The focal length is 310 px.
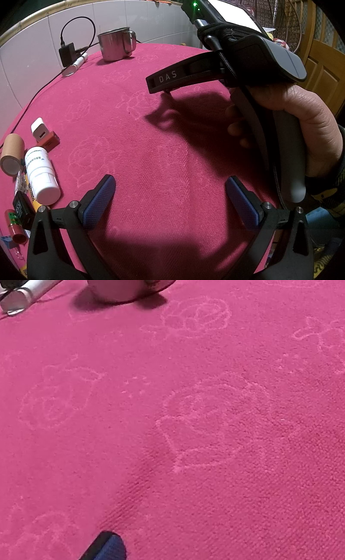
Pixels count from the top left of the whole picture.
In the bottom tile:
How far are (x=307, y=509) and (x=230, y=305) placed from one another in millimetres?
167

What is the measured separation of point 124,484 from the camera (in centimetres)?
14.1

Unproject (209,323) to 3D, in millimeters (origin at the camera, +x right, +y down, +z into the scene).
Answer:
(24, -70, 212)

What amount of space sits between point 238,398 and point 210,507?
6.2 cm

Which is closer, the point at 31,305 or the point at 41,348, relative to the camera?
the point at 41,348

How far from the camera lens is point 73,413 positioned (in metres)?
0.181

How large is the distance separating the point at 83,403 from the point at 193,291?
0.456 feet

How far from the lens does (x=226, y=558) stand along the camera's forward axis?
108mm

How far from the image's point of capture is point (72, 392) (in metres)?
0.195

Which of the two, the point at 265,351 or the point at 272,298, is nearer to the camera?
the point at 265,351

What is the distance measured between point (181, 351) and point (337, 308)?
0.123 metres

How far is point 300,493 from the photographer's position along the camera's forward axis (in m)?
0.118

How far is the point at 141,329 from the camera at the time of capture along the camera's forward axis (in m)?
0.226

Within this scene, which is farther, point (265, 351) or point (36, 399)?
point (36, 399)

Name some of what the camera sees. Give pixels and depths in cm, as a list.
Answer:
- white pen-like tube [44, 281]: 32.5 cm

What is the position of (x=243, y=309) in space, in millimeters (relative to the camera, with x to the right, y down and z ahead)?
(50, -84, 217)

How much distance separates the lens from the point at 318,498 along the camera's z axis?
114 millimetres

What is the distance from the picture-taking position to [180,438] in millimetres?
151
